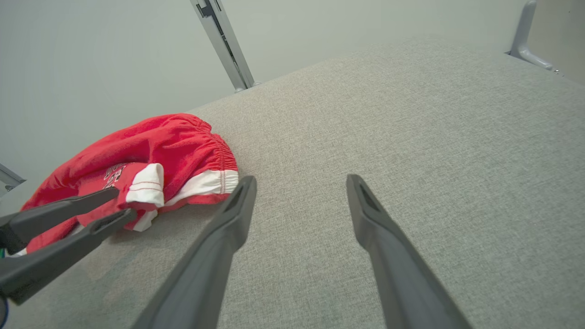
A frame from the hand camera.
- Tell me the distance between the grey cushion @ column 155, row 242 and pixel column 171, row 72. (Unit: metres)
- The distance is about 0.686 metres.
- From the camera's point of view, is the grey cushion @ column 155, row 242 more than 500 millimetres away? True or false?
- False.
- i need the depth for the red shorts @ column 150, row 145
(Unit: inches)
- The depth is 8.5 inches.
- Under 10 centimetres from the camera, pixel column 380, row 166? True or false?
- False.
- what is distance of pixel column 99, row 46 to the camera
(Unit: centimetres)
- Pixel column 99, row 46 sits about 64.9 centimetres away.
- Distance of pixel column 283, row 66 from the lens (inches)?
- About 30.6 inches.
